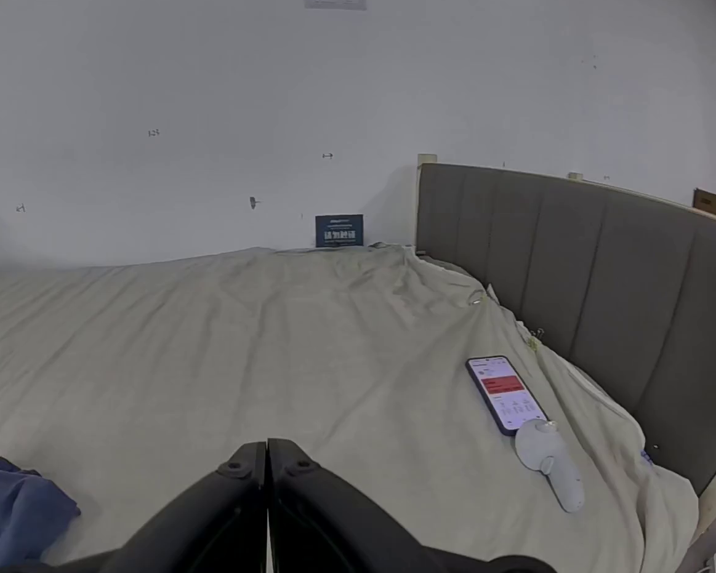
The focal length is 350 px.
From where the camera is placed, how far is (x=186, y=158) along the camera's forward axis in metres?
1.059

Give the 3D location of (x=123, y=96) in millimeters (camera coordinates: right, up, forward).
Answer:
(-778, 687, 914)

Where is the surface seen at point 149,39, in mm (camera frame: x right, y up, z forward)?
(-663, 886, 867)

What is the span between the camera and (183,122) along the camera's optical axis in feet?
3.329

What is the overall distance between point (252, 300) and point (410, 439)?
498mm

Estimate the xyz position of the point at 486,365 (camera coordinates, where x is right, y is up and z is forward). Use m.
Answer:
(0.216, -0.127, 0.553)

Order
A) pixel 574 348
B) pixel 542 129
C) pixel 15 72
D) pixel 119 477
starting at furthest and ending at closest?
pixel 542 129
pixel 15 72
pixel 574 348
pixel 119 477

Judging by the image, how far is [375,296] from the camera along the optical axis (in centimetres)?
81.1

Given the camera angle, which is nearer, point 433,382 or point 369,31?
point 433,382

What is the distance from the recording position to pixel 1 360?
0.421 m

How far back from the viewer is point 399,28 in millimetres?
1079

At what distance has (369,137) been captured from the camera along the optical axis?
3.936 ft

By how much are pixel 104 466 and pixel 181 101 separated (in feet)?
3.744

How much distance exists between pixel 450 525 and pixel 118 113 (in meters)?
1.409

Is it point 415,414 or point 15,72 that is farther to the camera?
point 15,72

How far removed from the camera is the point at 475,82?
1.212 m

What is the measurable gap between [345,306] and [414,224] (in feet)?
2.298

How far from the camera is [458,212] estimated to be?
92.6 centimetres

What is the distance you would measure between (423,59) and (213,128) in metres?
0.814

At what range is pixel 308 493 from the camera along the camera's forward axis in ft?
0.236

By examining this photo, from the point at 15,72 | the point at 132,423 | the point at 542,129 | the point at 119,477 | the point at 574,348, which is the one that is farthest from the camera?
the point at 542,129

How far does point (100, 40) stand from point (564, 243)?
149.7 cm

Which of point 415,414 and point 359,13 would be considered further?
point 359,13
